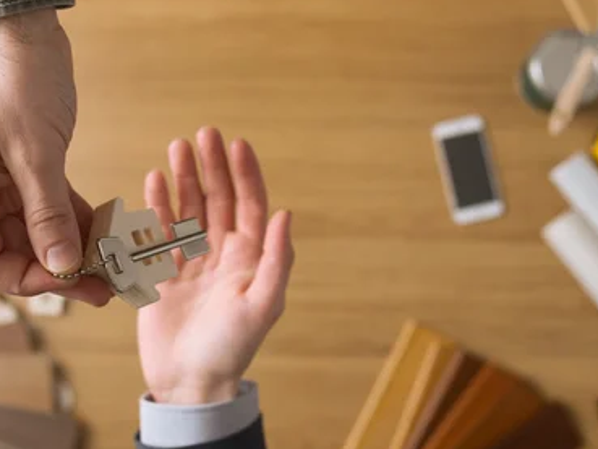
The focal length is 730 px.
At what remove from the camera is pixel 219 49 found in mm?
916

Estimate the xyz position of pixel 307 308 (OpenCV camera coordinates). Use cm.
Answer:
(1, 10, 89)

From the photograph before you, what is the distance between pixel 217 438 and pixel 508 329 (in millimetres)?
423

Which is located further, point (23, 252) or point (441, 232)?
point (441, 232)

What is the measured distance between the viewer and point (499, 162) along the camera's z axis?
91 cm

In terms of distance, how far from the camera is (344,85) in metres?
0.91

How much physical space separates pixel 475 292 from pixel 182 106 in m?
0.43

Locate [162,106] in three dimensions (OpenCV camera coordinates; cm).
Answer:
(-17, -15, 91)

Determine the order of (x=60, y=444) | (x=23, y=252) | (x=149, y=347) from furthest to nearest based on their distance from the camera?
1. (x=60, y=444)
2. (x=149, y=347)
3. (x=23, y=252)

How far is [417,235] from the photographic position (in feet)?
2.95

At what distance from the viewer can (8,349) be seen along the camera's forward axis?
87 centimetres

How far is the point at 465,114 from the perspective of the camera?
0.91 meters

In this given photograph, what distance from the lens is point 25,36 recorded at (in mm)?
545

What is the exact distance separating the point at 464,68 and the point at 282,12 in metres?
0.24

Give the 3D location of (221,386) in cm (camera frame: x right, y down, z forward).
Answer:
(-7, 15, 66)

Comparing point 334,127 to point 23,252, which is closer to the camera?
point 23,252

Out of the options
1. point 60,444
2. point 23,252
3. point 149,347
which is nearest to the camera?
point 23,252

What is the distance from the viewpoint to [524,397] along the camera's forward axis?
0.86 m

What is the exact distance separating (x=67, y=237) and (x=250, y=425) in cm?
24

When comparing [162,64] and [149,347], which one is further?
[162,64]

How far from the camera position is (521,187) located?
2.98ft

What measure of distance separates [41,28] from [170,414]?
0.33 metres

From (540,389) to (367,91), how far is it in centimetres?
42
